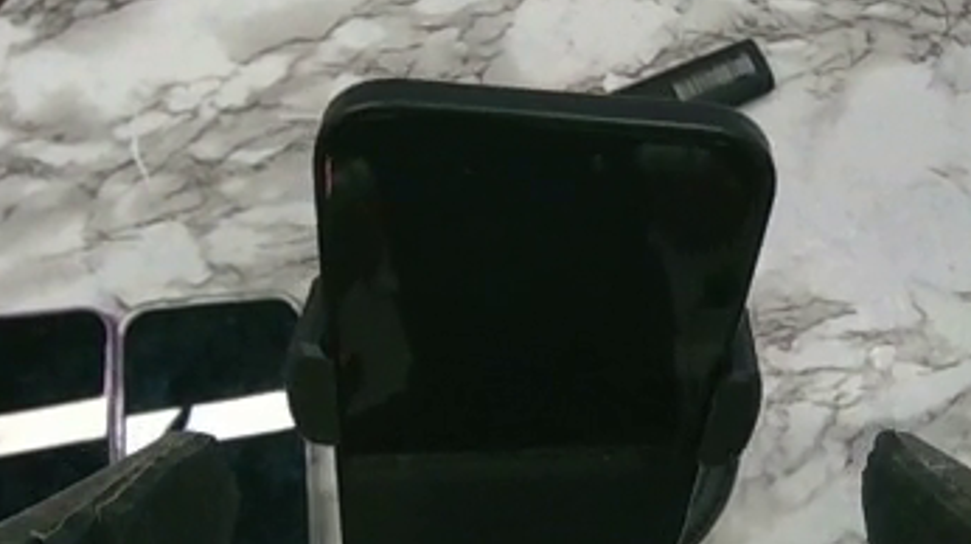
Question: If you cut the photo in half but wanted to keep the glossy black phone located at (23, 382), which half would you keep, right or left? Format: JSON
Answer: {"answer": "left"}

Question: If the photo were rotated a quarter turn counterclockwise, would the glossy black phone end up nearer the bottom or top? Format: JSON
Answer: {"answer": "bottom"}

